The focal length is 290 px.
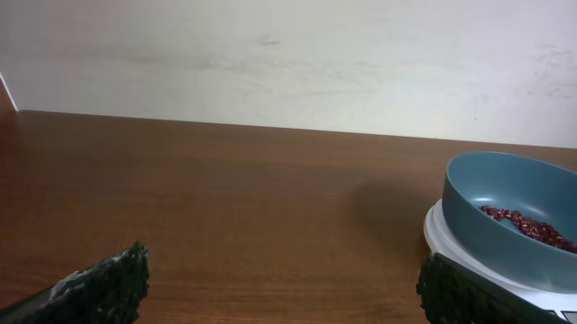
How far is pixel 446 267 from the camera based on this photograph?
86mm

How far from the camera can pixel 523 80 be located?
1.896 ft

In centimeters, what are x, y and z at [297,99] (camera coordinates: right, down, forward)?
(1.8, -13.0, 60.1)

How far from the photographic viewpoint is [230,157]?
1.639 feet

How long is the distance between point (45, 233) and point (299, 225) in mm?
287

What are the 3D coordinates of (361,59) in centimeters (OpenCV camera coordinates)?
(14.0, -19.8, 56.2)

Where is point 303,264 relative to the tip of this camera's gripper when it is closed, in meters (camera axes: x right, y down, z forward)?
(0.016, 0.075, 0.217)

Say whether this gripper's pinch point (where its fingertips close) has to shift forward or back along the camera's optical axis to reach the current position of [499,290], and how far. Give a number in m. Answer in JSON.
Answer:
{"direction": "back", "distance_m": 0.027}

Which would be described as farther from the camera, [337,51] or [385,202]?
[337,51]

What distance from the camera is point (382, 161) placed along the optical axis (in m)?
0.531

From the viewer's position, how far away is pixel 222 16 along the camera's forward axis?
0.527 metres

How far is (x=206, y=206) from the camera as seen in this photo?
38.3cm

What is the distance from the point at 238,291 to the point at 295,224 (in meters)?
0.113

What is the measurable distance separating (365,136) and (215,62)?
34.1cm

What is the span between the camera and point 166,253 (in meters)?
0.310

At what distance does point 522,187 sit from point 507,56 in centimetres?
34.2

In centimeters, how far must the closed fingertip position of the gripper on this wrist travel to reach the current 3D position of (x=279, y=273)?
21.9

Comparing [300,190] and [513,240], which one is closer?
[513,240]

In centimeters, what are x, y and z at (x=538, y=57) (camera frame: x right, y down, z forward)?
(47.8, -20.3, 55.6)

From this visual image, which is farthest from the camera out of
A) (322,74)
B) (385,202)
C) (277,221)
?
(322,74)

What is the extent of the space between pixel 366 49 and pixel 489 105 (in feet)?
0.961

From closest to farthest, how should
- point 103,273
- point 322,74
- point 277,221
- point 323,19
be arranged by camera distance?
point 103,273 < point 277,221 < point 323,19 < point 322,74

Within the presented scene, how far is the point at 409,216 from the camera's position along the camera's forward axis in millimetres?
397

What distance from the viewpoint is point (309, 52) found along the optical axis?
0.556 metres

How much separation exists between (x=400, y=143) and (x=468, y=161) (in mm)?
265

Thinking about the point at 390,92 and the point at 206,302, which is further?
the point at 390,92

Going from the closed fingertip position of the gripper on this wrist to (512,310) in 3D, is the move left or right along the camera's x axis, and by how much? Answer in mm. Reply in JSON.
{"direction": "right", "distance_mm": 48}
